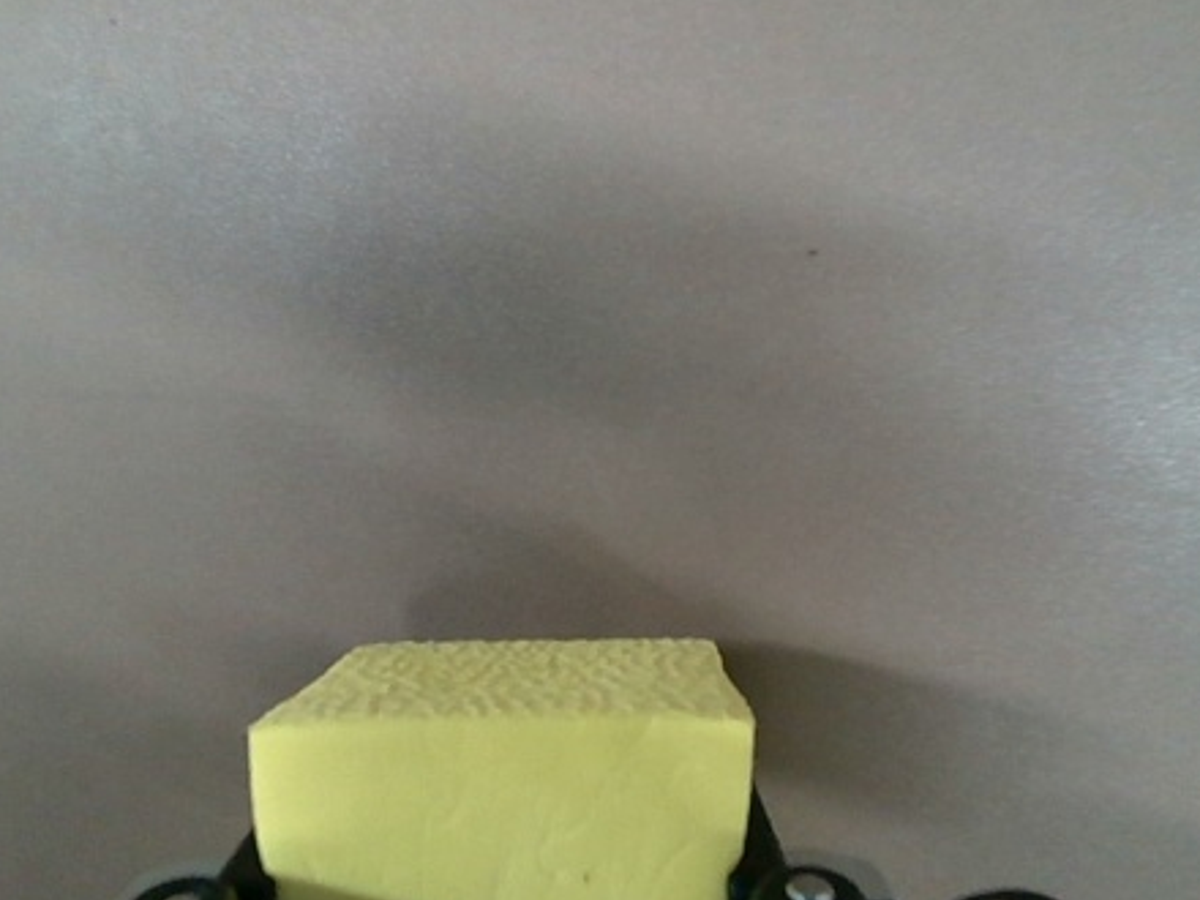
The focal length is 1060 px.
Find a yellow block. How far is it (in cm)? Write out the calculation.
Position in the image: (497, 825)
Opposite edges: (260, 849), (740, 849)
Size in pixels = 740 - 260 = 480 px
True size ≈ 5.7 cm
Depth = focal length * true size / size in pixels = 1060 * 5.7 / 480 = 12.6 cm
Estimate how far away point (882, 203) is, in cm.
17.8
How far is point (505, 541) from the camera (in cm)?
19.9
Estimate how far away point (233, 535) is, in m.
0.214
